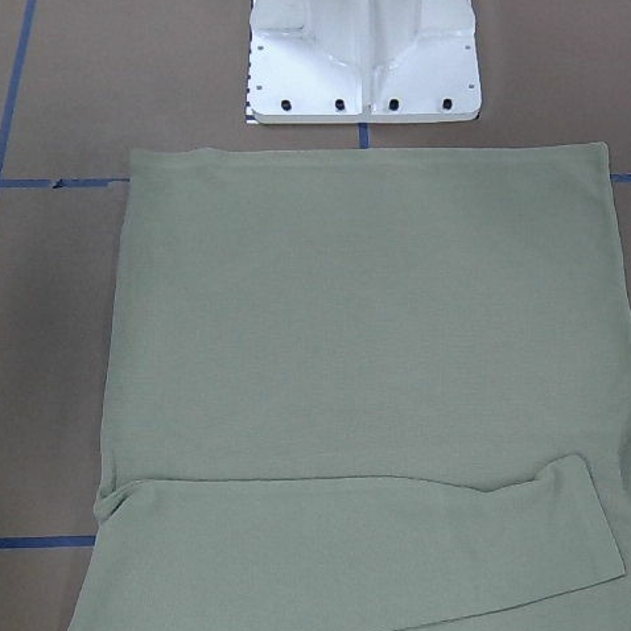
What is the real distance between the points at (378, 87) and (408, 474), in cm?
46.0
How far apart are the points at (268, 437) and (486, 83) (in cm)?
50.0
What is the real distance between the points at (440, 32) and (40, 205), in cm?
49.3
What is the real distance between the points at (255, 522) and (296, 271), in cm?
27.4
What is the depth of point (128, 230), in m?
0.951
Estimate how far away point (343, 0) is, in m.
0.955
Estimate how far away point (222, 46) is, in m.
1.070
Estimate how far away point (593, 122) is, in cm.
105.4
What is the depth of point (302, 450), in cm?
86.5
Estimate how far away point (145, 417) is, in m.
0.871
